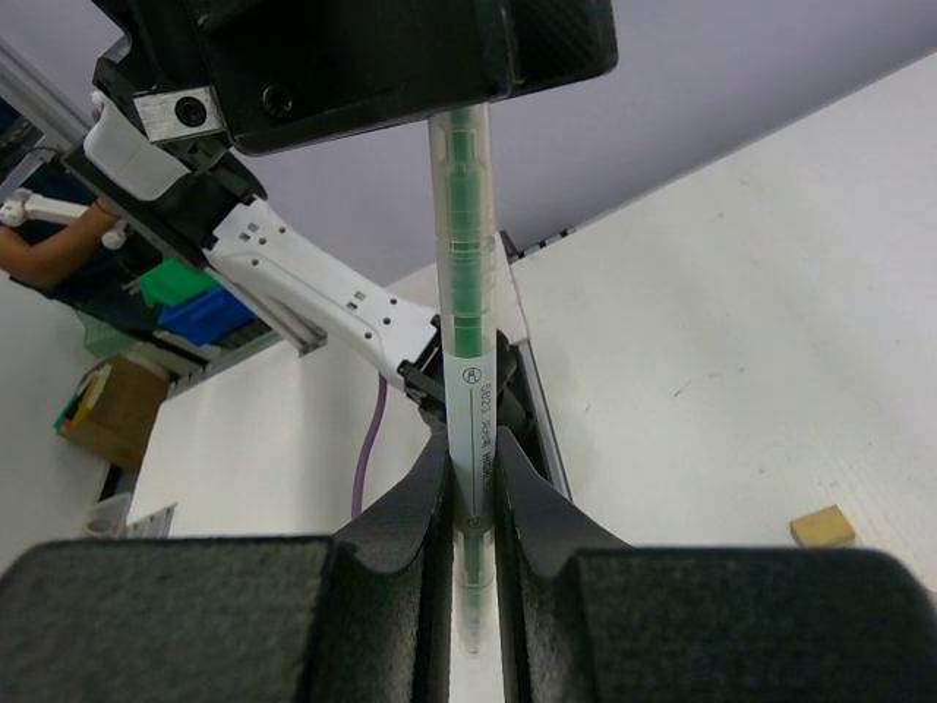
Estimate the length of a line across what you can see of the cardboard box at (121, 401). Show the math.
Physical size ≈ 36.1 cm
Edge pixels: (94, 453), (140, 367)
Size in the image = √((140 - 94)² + (453 - 367)²) = 98 px
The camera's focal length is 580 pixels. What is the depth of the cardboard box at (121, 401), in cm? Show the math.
Distance = focal length × physical size / size in the image = 580 × 36.1 / 98 = 213.7 cm
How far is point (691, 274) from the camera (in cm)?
56.3
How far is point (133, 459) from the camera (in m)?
2.218
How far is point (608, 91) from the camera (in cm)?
61.7
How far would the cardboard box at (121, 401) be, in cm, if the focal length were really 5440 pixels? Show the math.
Distance = focal length × physical size / size in the image = 5440 × 36.1 / 98 = 2003.9 cm
